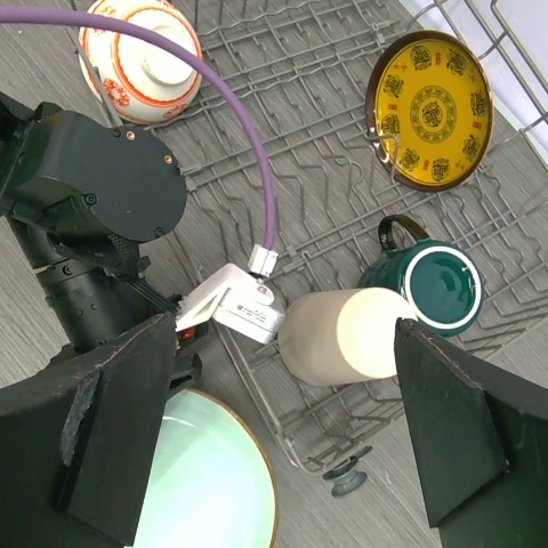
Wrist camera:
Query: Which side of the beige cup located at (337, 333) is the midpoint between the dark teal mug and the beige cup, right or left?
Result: right
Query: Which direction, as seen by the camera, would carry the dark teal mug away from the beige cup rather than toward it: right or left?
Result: right
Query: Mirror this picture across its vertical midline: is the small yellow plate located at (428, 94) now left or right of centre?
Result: left
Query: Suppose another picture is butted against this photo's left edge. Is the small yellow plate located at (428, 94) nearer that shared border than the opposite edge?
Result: no
